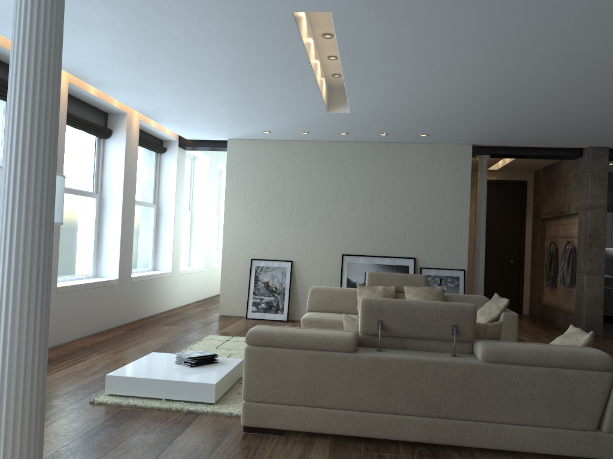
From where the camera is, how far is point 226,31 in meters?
4.31

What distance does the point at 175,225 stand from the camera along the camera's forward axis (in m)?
9.41

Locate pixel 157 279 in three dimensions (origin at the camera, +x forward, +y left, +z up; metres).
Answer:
(8.75, 2.45, -0.82)

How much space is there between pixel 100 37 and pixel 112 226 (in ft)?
11.2

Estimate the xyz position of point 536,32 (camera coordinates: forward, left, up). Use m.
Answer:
(4.06, -1.76, 1.51)

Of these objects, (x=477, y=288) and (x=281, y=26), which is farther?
(x=477, y=288)

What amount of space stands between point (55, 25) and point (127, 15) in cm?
251

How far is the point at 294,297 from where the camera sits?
345 inches

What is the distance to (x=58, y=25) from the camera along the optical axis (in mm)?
1843

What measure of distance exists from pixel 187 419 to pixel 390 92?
3928 millimetres

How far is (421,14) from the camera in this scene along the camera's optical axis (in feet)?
12.6

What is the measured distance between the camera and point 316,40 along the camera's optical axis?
17.1ft

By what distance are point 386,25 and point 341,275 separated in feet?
16.7

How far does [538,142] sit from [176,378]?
6.54m

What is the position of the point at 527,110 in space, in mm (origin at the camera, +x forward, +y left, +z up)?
(6327, -2629, 1416)

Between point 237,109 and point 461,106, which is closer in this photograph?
point 461,106

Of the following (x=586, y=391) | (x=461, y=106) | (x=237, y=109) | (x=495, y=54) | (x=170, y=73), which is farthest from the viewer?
(x=237, y=109)

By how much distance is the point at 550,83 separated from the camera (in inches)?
208

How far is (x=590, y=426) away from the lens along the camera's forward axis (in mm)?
3311

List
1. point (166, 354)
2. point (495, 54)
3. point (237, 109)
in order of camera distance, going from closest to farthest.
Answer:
point (495, 54)
point (166, 354)
point (237, 109)

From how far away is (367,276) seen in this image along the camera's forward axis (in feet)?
23.5

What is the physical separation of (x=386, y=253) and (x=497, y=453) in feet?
17.3

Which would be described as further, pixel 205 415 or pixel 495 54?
pixel 495 54
